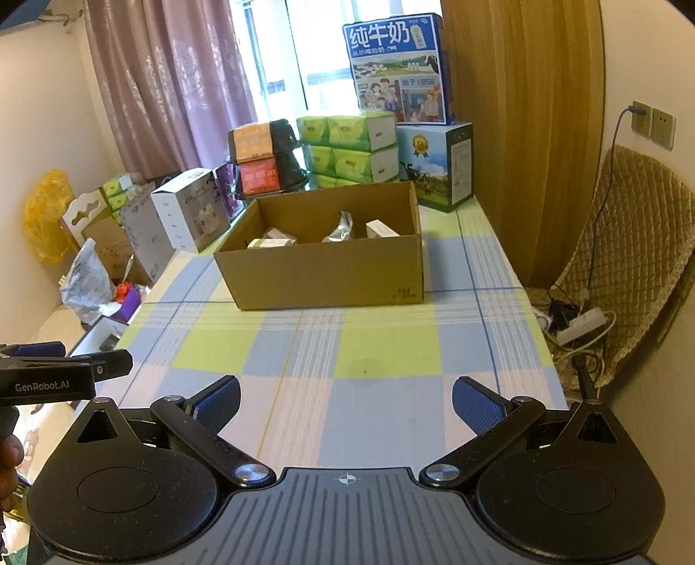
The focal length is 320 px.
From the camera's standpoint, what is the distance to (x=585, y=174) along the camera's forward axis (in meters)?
0.763

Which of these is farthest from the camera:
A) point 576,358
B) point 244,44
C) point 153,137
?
point 153,137

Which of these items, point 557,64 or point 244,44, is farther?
point 244,44

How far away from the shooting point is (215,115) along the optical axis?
58.26 inches

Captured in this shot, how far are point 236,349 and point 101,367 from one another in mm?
357

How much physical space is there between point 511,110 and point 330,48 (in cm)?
129.1

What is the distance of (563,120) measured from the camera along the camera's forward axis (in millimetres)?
669

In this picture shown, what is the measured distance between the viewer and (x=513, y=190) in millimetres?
844

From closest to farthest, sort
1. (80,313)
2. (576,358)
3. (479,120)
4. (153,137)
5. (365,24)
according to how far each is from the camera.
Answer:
(576,358) → (365,24) → (479,120) → (80,313) → (153,137)

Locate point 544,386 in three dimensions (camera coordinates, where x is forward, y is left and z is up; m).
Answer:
(0.362, -0.261, -0.114)

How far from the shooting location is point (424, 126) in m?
0.665

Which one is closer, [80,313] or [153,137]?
[80,313]

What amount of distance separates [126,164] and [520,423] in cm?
236.2

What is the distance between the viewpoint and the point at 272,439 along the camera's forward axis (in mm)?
376

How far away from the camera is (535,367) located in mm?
387

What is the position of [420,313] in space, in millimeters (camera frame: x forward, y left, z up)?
(511, -116, -22)

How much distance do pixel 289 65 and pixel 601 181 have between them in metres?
1.635

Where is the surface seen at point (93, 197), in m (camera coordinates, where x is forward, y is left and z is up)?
(1.288, 1.373, 0.553)

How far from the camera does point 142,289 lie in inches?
48.21

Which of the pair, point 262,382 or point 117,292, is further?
point 117,292

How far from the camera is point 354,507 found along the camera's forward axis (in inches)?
1.89

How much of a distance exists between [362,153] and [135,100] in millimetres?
1742

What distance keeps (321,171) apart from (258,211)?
244 millimetres
